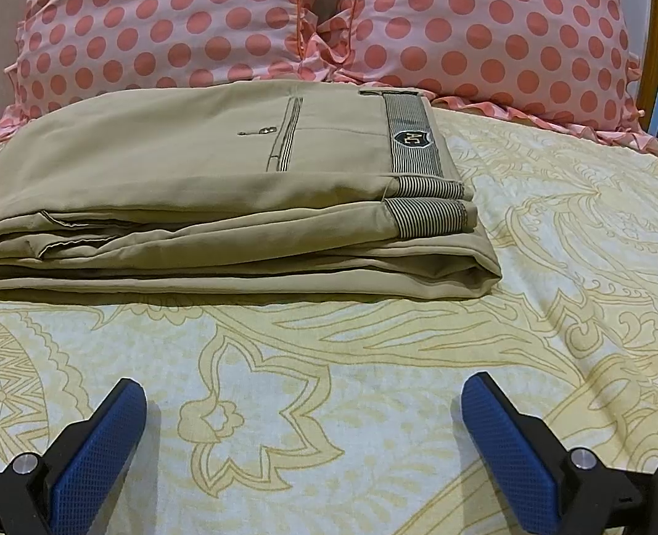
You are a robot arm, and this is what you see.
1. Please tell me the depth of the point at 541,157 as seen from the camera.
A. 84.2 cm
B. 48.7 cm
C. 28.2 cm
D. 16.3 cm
C. 28.2 cm
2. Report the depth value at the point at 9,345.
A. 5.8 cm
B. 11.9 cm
B. 11.9 cm
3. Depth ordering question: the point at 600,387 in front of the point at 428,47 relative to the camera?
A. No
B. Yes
B. Yes
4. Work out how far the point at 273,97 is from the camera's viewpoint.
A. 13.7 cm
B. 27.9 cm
B. 27.9 cm
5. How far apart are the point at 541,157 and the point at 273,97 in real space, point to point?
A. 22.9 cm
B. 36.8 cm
A. 22.9 cm
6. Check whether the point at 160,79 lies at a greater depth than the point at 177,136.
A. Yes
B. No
A. Yes
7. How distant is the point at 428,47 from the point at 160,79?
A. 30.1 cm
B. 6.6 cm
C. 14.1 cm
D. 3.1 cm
A. 30.1 cm
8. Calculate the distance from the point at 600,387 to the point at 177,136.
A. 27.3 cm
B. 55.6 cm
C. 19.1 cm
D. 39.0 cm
A. 27.3 cm
